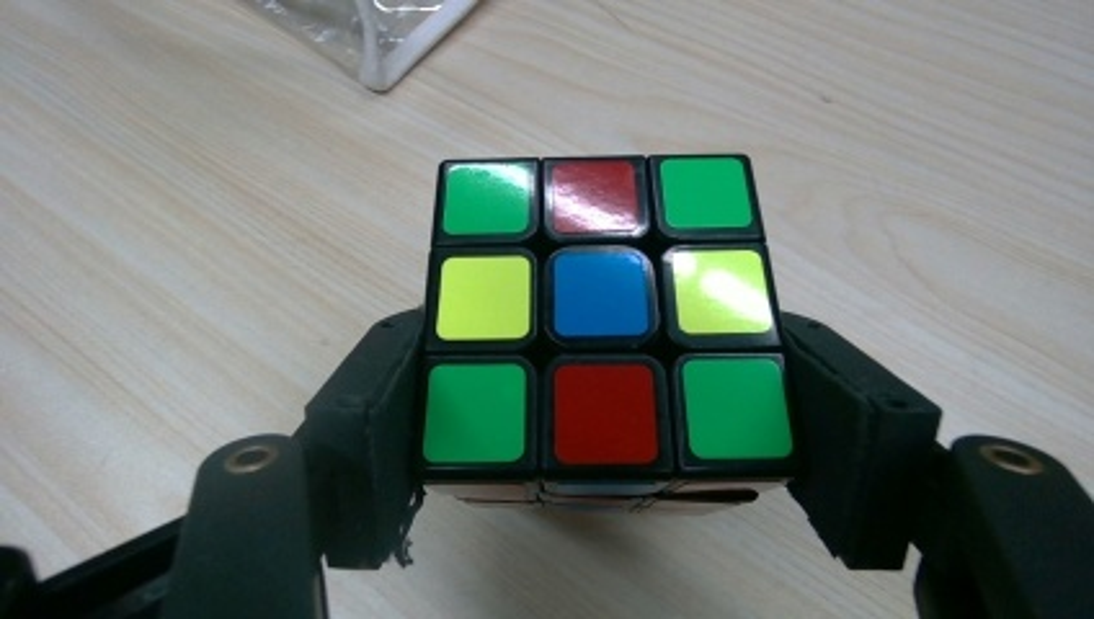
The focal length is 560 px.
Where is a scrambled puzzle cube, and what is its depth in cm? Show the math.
Position in the image: (605, 370)
Edge pixels: (427, 332), (777, 332)
Size in pixels = 777 - 427 = 350 px
True size: about 5.3 cm
Distance = focal length * true size / size in pixels = 560 * 5.3 / 350 = 8.5 cm
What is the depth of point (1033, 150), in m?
0.200
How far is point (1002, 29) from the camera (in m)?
0.227
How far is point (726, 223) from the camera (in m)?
0.092
